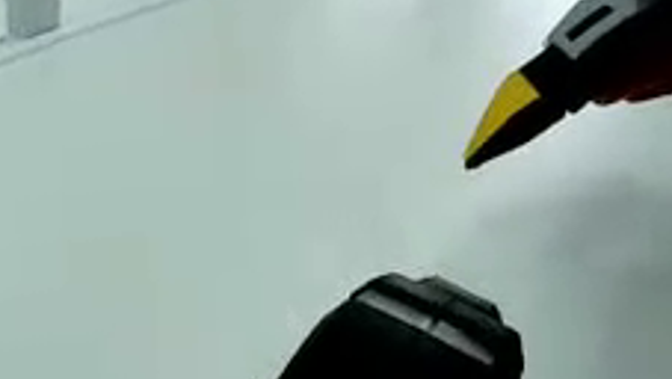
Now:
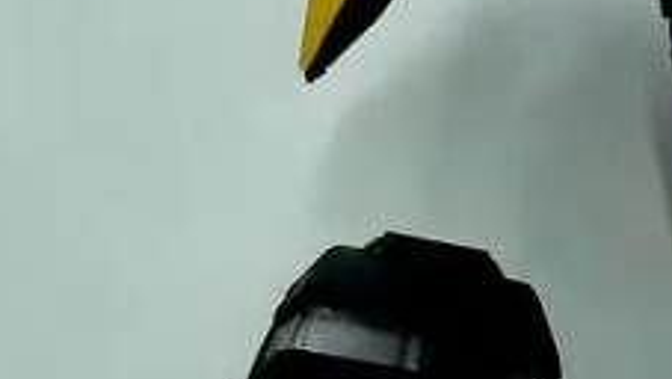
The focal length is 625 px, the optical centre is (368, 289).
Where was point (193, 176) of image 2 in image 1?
[321, 240]
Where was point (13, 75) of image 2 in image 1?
[193, 120]
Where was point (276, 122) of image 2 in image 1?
[396, 222]
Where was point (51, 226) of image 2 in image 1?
[199, 239]
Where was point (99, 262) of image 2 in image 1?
[230, 275]
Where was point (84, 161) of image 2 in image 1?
[238, 202]
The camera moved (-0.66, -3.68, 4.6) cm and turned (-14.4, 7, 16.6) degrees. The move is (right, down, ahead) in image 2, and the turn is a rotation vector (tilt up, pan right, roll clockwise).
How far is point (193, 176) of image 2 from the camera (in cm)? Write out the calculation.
In image 1: (321, 240)
Lens distortion: too large to triangulate
Estimated depth ≈ 21.5 cm
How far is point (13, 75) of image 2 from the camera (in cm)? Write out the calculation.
In image 1: (193, 120)
Lens distortion: too large to triangulate
Estimated depth ≈ 25.0 cm
